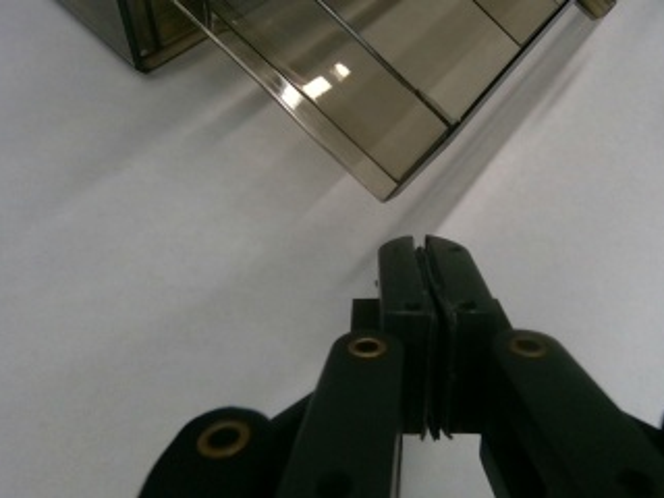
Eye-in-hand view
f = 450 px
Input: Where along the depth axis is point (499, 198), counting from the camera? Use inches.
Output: 6.0 in
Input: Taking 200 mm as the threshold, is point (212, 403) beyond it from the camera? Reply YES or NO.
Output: NO
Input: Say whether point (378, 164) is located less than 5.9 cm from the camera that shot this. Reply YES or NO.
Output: NO
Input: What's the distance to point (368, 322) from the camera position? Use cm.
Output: 8.7 cm
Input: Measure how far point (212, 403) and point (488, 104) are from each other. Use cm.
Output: 14.0 cm
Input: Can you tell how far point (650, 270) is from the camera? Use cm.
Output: 15.3 cm
